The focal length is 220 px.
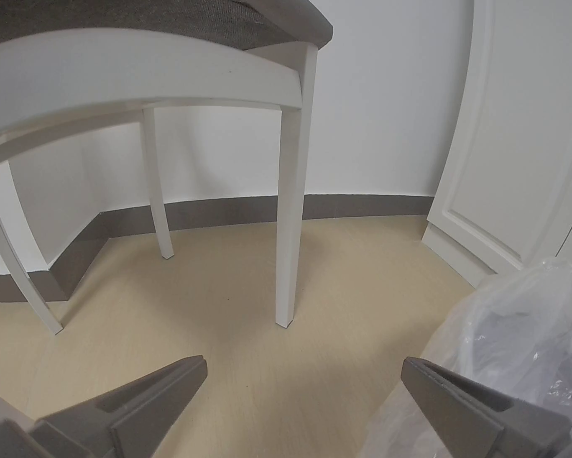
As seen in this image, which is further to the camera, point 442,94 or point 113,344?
point 442,94

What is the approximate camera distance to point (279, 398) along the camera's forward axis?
0.259 meters

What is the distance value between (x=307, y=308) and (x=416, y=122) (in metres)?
0.749

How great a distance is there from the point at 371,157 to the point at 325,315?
1.878 ft

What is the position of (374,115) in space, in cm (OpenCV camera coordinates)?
(28.1, -37.8, 64.1)

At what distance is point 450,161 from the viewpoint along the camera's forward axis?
21.02 inches

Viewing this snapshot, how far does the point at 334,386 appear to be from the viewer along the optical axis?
0.908 ft

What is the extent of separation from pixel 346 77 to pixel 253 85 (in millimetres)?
578

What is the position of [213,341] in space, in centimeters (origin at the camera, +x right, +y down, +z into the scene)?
(-13.2, 19.5, 34.1)

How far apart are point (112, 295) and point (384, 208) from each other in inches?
36.83

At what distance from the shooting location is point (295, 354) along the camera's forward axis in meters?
0.328

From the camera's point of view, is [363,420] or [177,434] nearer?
[177,434]

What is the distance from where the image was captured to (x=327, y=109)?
1.988ft

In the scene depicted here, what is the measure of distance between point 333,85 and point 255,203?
0.432 meters

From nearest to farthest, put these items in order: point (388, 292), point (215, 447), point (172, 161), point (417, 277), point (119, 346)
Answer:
point (215, 447)
point (119, 346)
point (388, 292)
point (417, 277)
point (172, 161)

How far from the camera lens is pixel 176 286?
454mm

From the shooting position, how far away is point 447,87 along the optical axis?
615 millimetres

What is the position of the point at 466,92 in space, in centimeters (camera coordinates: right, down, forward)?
(49.4, -40.6, 44.1)

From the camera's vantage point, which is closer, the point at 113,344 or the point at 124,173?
the point at 113,344

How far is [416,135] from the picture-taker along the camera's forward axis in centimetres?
70.3

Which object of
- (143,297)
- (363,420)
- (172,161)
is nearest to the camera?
(363,420)

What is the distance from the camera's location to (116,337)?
0.320m

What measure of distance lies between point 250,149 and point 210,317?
0.466 meters
